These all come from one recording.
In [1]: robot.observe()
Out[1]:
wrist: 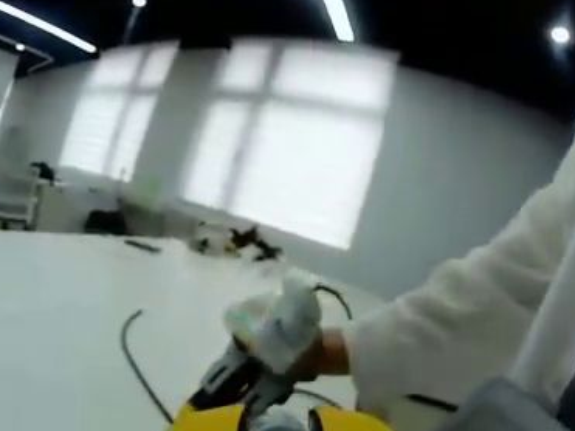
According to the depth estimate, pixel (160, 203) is 261cm from the camera.
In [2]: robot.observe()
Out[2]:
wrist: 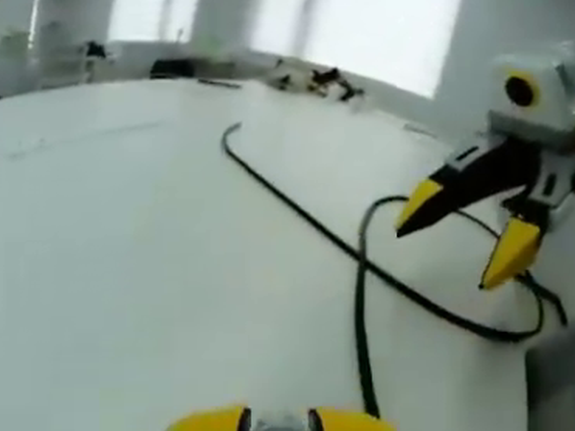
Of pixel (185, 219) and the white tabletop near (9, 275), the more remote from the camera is pixel (185, 219).
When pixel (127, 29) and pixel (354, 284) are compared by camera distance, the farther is pixel (127, 29).
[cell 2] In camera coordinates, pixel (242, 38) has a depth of 247cm.
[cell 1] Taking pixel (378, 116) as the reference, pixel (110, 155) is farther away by 70cm.
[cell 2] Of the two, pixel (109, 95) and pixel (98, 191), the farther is pixel (109, 95).
